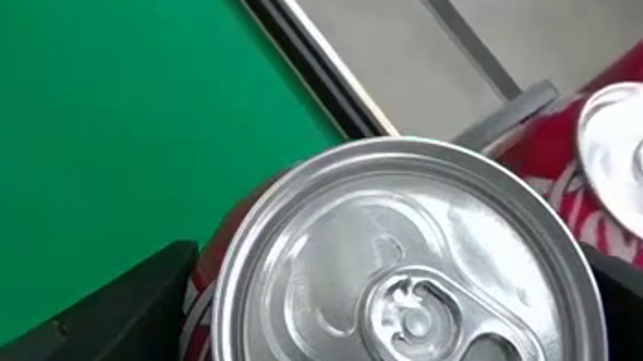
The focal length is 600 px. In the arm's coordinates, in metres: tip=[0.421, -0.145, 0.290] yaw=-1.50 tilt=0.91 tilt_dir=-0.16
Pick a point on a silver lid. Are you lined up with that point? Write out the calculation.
Silver lid: at (413, 339)
Going straight down, the gripper lands at: (392, 272)
Offset right in the picture: about -0.007 m (as if seen from straight overhead; perspective puts the point's pixel right of the landing spot)
Offset up in the picture: about -0.019 m
Picture right, in the arm's axes = (cos(yaw), sin(yaw)) = (cos(-1.50), sin(-1.50)) = (0.071, -0.997)
Picture up, in the arm's axes = (-sin(yaw), cos(yaw)) = (0.997, 0.071)
Move = offset right * picture right + offset up * picture up = -0.007 * (0.071, -0.997) + (-0.019) * (0.997, 0.071) = (-0.019, 0.006) m
New position = tip + move = (0.421, -0.145) + (-0.019, 0.006) = (0.402, -0.139) m
Distance to move = sqrt((-0.019)^2 + 0.006^2) = 0.01992 m
Lined up (within 0.02 m)? 0.01992 < 0.02, so yes
